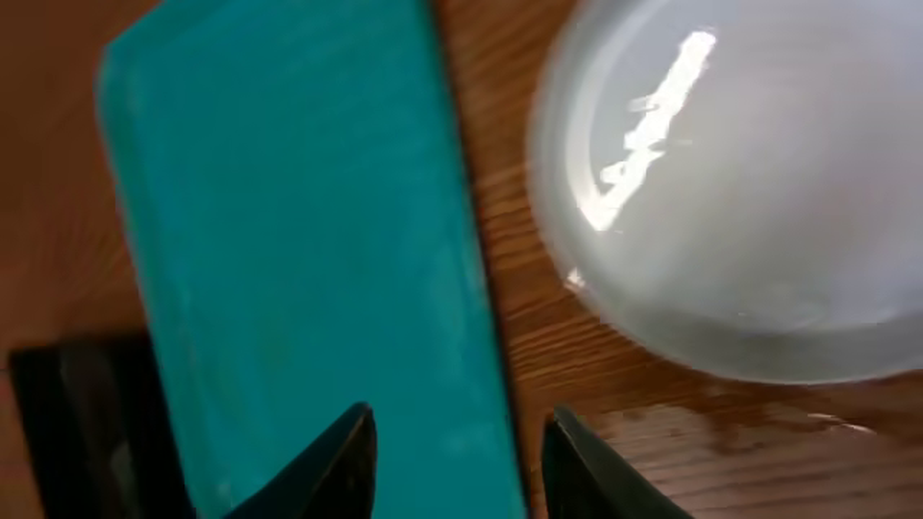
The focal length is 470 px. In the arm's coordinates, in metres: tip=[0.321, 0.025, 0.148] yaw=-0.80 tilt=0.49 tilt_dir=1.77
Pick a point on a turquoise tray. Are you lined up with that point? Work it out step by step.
Turquoise tray: pixel (277, 101)
Going straight down, the gripper lands at: (582, 285)
Offset right in the image ≈ -0.206 m
Offset up in the image ≈ 0.101 m
Image right, in the arm's axes = (cos(yaw), sin(yaw)) = (cos(-0.80), sin(-0.80)) = (0.697, -0.717)
Image up, in the arm's axes = (-sin(yaw), cos(yaw)) = (0.717, 0.697)
Move = offset right × image right + offset up × image up = -0.206 × (0.697, -0.717) + 0.101 × (0.717, 0.697) = (-0.071, 0.218) m
Goal = tip + move = (0.321, 0.025) + (-0.071, 0.218) = (0.250, 0.243) m
Distance to move = √((-0.071)² + 0.218²) = 0.229 m
Lined up (within 0.02 m)? 0.229 ≥ 0.02, so no
